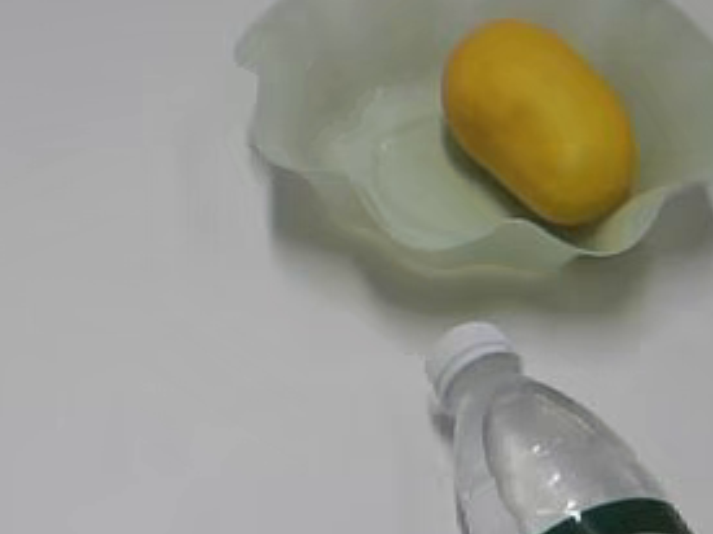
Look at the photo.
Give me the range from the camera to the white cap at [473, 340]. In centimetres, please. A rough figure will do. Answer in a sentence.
Looking through the camera, the white cap at [473, 340] is about 45 cm away.
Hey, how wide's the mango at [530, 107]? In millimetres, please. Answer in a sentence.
A grasp on the mango at [530, 107] requires a jaw opening of about 60 mm.
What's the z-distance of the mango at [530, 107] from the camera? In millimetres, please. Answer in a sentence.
From the viewpoint of this photo, the mango at [530, 107] is 522 mm away.
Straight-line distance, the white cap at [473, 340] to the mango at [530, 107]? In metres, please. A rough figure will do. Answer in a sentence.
The vector from the white cap at [473, 340] to the mango at [530, 107] has a length of 0.13 m.
